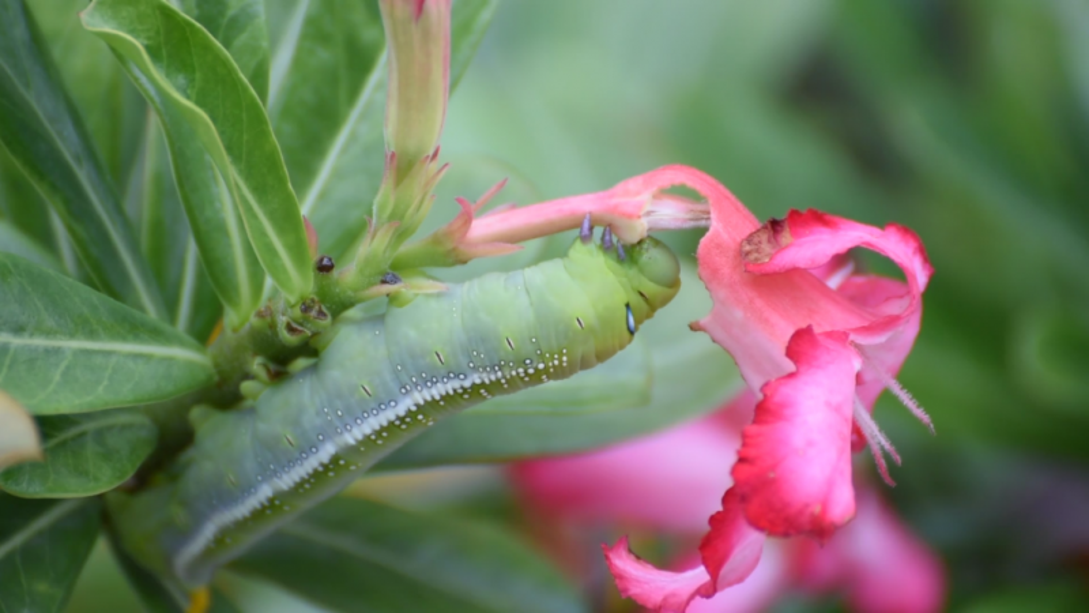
<question>Distance, the pink petal near <639, 478> to the green leaf near <595, 398>?
[A] 11.2 cm
[B] 5.5 cm
[C] 22.7 cm</question>
<answer>B</answer>
<question>Please report the distance between the lens and the green leaf near <595, 398>.
[A] 18.9 cm
[B] 12.0 cm
[C] 7.6 cm</question>
<answer>A</answer>
<question>Checking: how far is the pink petal near <639, 478> from my camera right now?
[A] 24.2 cm
[B] 14.9 cm</question>
<answer>A</answer>
<question>the camera and the spot at <38, 301> more than 29 cm apart?
[A] No
[B] Yes</question>
<answer>A</answer>
<question>Find the distance between the spot at <358, 140> and the camera.
[A] 18.1 cm
[B] 11.4 cm</question>
<answer>A</answer>
<question>Depth reading at the spot at <441, 364>?
[A] 15.8 cm
[B] 32.8 cm
[C] 47.3 cm
[D] 22.8 cm</question>
<answer>A</answer>
<question>What's the straight distance from the spot at <358, 140> over to the spot at <441, 364>?
[A] 3.5 cm
[B] 1.5 cm
[C] 1.0 cm
[D] 2.3 cm</question>
<answer>A</answer>
